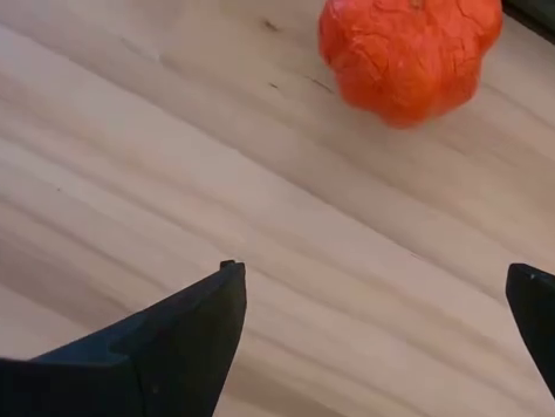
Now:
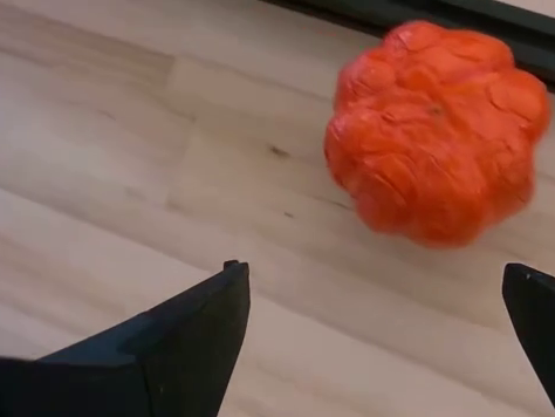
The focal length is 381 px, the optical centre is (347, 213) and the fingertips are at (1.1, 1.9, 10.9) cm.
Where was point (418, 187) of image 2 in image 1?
[392, 67]
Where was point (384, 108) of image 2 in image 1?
out of view
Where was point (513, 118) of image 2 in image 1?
[472, 24]
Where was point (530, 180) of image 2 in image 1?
[475, 80]
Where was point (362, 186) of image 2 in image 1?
[347, 61]
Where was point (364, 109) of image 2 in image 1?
out of view
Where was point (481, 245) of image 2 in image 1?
[426, 134]
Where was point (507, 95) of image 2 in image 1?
[471, 3]
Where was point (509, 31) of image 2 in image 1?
out of view
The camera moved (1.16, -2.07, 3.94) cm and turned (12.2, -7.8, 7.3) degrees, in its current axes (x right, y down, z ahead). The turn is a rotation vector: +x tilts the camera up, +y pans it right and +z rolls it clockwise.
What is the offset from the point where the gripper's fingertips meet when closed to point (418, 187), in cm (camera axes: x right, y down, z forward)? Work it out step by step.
Match in image 1: (392, 67)
Lens distortion: small
Corrected for the turn = (392, 67) rotated by (-12.2, 7.8, -7.3) degrees = (428, 145)
Disparity in y = 145 - 187 = -42 px
Pixels from centre = 145 - 213 = -68 px
Depth = (focal length * move down - pixels from centre * move ahead) / disparity = (381 * (-2.07) - (-68) * 3.94) / (-42) = (-788.67 - (-267.92)) / (-42) = -520.75 / (-42) = 12.4 cm
Right of the camera = (x - centre x) * depth / focal length = (418 - 347) * 12.4 / 381 = 2.3 cm
Down from the camera = (y - centre y) * depth / focal length = (187 - 213) * 12.4 / 381 = -0.8 cm
Offset = (right, down, depth) - fingertips = (2.3, -0.8, 12.4) - (1.1, 1.9, 10.9) = (1.2, -2.7, 1.5) cm
Would closing now pinch that exact spot? no
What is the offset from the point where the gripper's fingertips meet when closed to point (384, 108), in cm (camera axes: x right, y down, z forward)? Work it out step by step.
Match in image 1: out of view, so can't triangulate
Depth ≈ 12.1 cm
Right of the camera = (x - centre x) * depth / focal length = (384 - 347) * 12.1 / 381 = 1.2 cm
Down from the camera = (y - centre y) * depth / focal length = (108 - 213) * 12.1 / 381 = -3.3 cm
Offset = (right, down, depth) - fingertips = (1.2, -3.3, 12.1) - (1.1, 1.9, 10.9) = (0.1, -5.2, 1.2) cm
Would closing now pinch that exact spot? no
